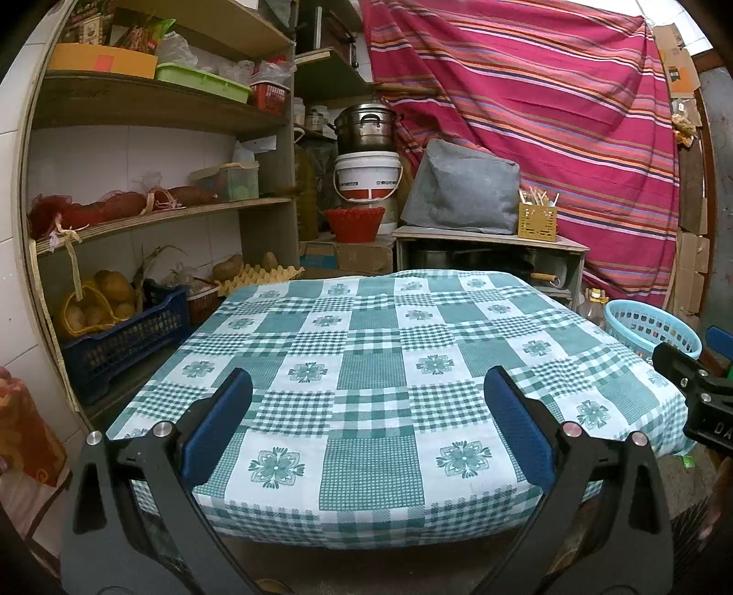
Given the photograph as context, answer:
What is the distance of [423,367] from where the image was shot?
1.123 ft

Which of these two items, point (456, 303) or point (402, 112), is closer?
point (456, 303)

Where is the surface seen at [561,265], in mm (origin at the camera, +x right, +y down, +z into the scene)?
(768, -104, 919)

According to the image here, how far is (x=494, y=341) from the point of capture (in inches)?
15.15

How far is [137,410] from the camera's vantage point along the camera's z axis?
23.3 centimetres

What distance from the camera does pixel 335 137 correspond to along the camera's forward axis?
1280mm

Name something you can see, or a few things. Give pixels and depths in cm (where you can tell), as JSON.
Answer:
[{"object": "basket", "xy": [651, 330]}, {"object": "table", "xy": [367, 321], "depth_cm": 47.7}, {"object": "small green scrap", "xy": [687, 462]}]

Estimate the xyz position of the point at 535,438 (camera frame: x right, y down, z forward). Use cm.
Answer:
(5.1, 4.4, 6.5)

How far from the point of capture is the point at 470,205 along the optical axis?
1.006 meters

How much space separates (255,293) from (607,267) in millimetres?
1617

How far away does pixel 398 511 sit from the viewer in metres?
0.163

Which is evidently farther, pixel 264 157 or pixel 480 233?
pixel 480 233

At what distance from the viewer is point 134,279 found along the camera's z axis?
23.06 inches

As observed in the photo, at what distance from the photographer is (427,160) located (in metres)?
1.072

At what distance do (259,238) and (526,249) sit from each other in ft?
3.702

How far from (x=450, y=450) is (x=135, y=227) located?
0.662 meters

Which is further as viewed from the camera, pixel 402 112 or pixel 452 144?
pixel 402 112

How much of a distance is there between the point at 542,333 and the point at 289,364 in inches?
15.22
